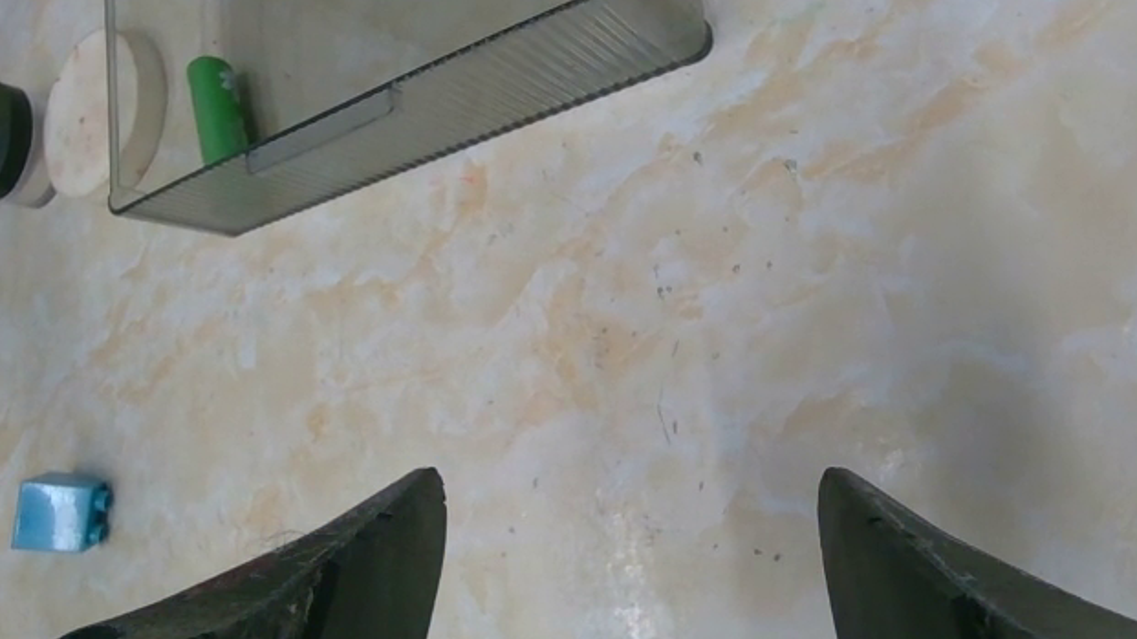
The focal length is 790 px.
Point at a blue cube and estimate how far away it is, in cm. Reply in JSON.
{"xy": [66, 500], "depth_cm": 36.2}
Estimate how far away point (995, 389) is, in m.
0.19
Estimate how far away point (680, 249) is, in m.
0.24
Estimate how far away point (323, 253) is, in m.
0.32
